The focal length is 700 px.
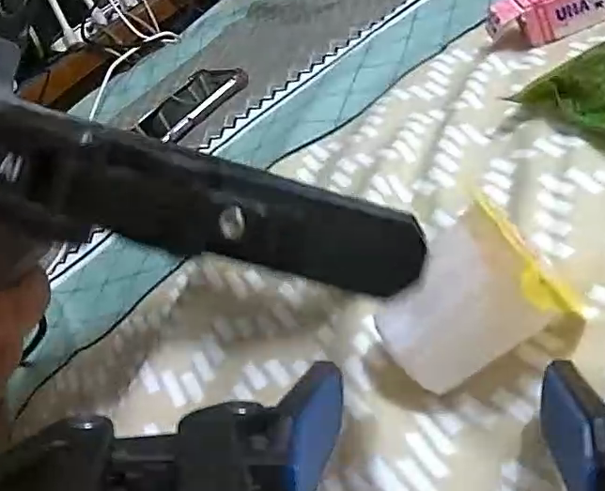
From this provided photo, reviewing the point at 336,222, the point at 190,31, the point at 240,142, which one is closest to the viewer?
the point at 336,222

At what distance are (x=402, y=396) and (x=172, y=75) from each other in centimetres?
47.9

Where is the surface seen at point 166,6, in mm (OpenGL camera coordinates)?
(-174, 285, -806)

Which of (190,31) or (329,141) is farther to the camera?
(190,31)

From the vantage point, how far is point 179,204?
0.453ft

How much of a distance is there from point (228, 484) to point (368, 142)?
0.235 m

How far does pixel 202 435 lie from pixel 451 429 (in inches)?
3.50

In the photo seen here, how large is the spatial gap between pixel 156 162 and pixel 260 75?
33.7 centimetres

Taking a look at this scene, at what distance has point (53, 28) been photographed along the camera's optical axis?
0.782 meters

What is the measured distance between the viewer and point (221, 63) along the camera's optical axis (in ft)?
1.764

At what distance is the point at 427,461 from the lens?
0.159 m

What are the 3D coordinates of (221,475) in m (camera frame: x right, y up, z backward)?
(-0.010, -0.027, -0.080)

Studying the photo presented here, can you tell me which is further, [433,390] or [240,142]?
[240,142]

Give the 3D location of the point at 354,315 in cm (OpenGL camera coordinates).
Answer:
(1.6, -2.2, -21.4)

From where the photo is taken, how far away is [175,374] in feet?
0.791

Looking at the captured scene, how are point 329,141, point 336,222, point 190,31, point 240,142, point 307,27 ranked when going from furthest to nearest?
point 190,31
point 307,27
point 240,142
point 329,141
point 336,222

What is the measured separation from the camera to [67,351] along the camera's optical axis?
0.978 feet

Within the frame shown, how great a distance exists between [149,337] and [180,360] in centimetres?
3.0

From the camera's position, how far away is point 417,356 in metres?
0.160

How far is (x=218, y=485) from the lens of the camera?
0.077m

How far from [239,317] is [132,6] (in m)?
0.657

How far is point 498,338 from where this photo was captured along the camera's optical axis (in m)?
0.151
